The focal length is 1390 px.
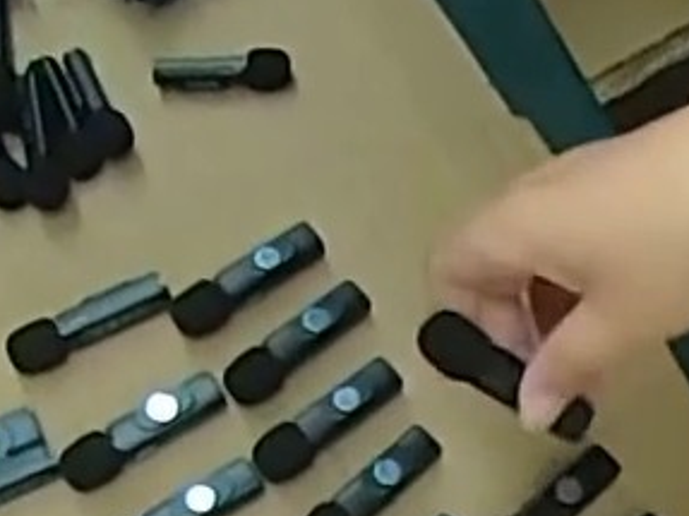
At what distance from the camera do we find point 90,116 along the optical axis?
25.73 inches

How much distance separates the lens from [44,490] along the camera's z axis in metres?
0.52

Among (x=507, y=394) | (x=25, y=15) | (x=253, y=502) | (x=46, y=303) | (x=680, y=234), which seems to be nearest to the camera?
(x=680, y=234)

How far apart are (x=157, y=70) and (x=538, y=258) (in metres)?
0.31

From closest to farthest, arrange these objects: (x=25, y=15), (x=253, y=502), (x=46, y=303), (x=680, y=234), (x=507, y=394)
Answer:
(x=680, y=234), (x=507, y=394), (x=253, y=502), (x=46, y=303), (x=25, y=15)

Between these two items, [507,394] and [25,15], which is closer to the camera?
[507,394]

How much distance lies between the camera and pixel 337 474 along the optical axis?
519 millimetres

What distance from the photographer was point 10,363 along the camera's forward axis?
53.8 cm

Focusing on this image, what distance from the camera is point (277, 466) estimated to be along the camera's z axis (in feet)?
1.69

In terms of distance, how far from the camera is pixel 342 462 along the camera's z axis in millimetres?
521

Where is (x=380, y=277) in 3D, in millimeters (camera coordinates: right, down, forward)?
(15, 8, 561)

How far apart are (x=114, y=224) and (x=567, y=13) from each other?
0.72 meters

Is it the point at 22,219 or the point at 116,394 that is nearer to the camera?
the point at 116,394

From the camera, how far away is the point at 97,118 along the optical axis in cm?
65.2

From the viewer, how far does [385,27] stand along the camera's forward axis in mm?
688

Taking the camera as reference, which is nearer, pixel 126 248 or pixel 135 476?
pixel 135 476

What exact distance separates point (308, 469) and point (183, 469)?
47 mm

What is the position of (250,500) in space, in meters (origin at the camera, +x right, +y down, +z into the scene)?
(-0.035, 0.090, 0.512)

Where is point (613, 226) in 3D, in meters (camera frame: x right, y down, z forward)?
(0.079, -0.009, 0.407)

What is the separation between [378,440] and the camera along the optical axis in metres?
0.53

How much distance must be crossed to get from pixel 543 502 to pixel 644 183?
0.15m

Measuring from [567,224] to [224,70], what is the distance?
29.8 centimetres
